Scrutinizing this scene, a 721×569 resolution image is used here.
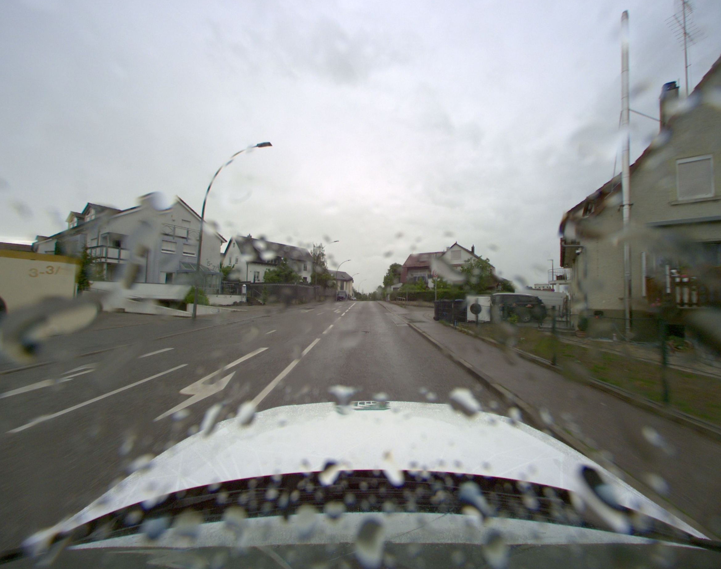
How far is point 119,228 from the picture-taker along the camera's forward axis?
26256mm

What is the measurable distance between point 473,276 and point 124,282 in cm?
3619

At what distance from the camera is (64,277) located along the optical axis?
1498 centimetres

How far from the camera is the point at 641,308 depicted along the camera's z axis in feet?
32.9

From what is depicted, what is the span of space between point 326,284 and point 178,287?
3261 cm

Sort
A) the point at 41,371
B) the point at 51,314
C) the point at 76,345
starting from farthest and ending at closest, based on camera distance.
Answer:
the point at 51,314
the point at 76,345
the point at 41,371

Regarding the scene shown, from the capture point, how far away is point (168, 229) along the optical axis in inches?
1109

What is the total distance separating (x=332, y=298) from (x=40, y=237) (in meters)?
48.8

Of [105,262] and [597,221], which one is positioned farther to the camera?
[105,262]

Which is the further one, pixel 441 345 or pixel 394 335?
pixel 394 335

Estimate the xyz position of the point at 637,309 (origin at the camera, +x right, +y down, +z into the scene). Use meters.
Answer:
(9.31, 0.85, 10.03)

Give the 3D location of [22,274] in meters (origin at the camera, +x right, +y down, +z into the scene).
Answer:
(-15.44, -0.43, 13.69)

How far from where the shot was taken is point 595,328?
10.6 metres

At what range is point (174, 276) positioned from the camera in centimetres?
2856

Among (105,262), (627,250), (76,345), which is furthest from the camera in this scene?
(105,262)

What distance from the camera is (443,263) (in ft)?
187

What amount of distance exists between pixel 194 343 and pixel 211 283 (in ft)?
75.4

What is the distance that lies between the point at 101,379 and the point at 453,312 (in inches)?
419

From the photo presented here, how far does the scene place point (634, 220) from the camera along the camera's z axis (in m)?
10.2

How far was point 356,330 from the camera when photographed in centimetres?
1185

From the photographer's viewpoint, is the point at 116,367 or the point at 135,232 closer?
the point at 116,367

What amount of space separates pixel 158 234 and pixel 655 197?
33297 millimetres

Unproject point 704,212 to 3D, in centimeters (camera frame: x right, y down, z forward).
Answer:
(1073, -221, 935)
